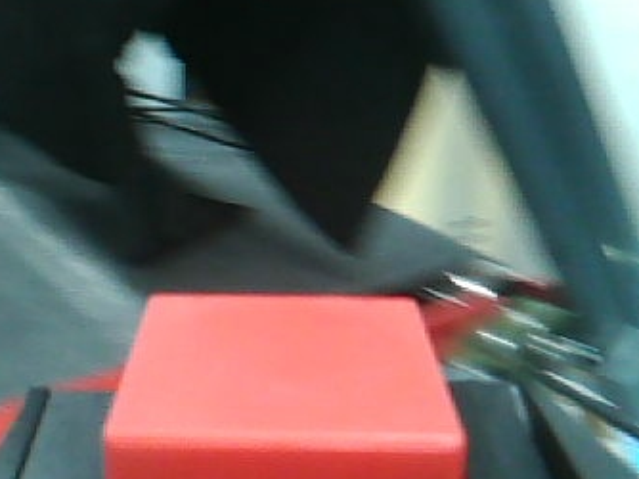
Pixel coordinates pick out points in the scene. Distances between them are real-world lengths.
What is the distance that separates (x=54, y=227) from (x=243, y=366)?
784 millimetres

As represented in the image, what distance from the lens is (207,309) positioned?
10.4 centimetres

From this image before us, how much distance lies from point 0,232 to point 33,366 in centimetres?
21.9

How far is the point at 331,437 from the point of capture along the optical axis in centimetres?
8.2

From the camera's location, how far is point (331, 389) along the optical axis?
3.49 inches

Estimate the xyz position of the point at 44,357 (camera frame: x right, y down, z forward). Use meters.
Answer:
(-0.191, 0.082, 0.655)

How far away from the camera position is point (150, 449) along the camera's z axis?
3.22 inches

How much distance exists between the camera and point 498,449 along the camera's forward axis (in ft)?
0.331

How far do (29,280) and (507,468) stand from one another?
703 mm

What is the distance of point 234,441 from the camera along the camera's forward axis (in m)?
0.081

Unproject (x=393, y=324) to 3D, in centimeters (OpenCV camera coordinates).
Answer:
(0.8, 0.9, 10.2)

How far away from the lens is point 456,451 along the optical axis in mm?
86

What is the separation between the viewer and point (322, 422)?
0.083 m

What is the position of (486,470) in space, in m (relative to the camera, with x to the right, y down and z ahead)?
(0.017, 0.023, 0.098)

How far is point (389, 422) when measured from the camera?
86mm

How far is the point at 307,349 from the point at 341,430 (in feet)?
0.046
